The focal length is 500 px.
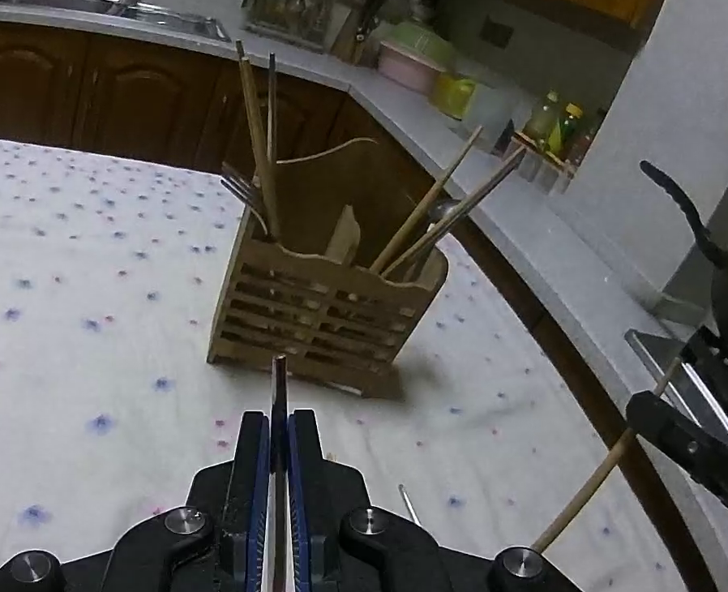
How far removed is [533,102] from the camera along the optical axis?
143.1cm

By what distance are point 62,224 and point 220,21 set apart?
1396 mm

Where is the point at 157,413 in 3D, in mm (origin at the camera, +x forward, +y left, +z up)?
(308, 136, -80)

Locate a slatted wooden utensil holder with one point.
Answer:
(325,306)

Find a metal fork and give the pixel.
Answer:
(244, 200)

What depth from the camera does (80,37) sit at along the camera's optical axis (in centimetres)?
96.7

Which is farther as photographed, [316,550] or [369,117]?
[369,117]

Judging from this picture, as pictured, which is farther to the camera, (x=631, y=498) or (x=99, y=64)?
(x=99, y=64)

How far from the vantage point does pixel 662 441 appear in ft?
0.603

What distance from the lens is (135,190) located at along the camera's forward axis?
510 millimetres

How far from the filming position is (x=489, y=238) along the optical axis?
78.8cm

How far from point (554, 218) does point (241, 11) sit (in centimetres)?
126.2

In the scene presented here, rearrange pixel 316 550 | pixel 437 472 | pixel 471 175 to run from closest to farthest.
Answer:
pixel 316 550
pixel 437 472
pixel 471 175

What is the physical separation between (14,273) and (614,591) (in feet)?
1.915

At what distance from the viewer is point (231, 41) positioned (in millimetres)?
1204

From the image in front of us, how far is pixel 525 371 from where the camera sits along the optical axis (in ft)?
1.812

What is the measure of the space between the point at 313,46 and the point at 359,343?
147.2 centimetres

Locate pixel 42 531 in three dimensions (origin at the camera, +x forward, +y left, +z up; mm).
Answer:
(206, 167, -129)

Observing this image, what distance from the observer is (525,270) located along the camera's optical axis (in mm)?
713
